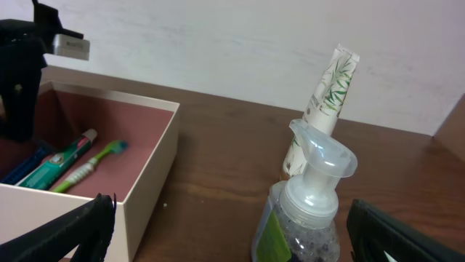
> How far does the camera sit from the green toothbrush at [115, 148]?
~36.4 cm
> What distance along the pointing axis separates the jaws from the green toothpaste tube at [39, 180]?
~15.3 cm
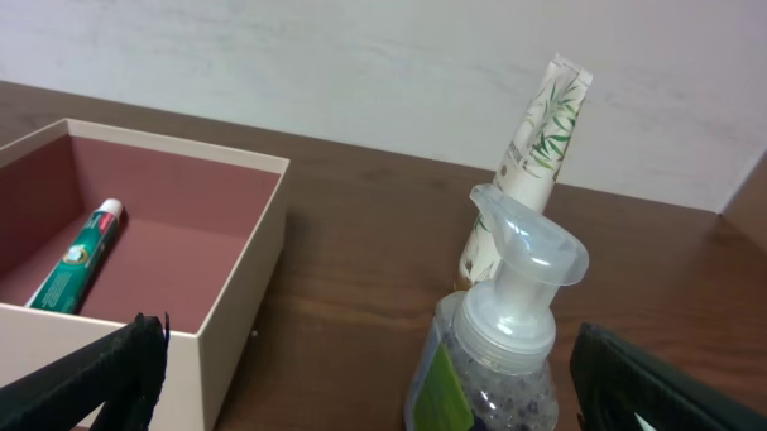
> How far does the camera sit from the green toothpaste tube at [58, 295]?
~27.7 cm
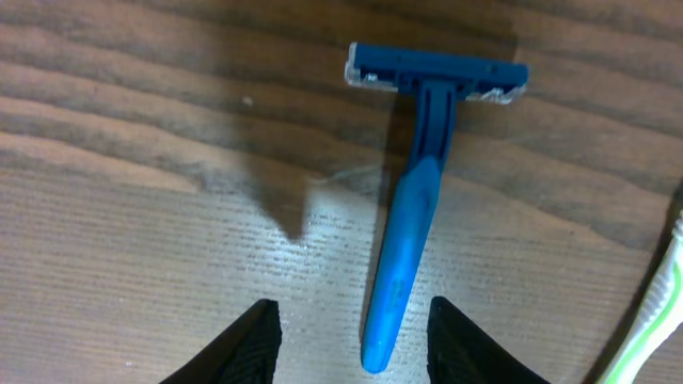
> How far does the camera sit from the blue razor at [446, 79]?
~8.0 cm
